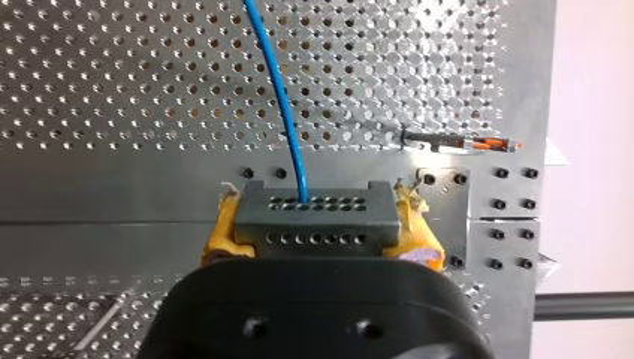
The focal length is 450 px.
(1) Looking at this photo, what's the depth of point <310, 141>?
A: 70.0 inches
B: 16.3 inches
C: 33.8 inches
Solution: B
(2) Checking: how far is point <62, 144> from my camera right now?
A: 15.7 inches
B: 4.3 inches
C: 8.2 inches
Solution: A
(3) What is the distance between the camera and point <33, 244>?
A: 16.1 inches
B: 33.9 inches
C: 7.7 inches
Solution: A
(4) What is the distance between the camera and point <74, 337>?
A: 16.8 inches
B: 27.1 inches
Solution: A
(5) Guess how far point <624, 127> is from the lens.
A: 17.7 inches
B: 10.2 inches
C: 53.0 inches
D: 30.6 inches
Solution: A
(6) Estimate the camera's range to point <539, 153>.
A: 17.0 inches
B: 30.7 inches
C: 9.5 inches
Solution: A
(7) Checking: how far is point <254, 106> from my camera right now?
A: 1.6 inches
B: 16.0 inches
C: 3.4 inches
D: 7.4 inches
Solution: B
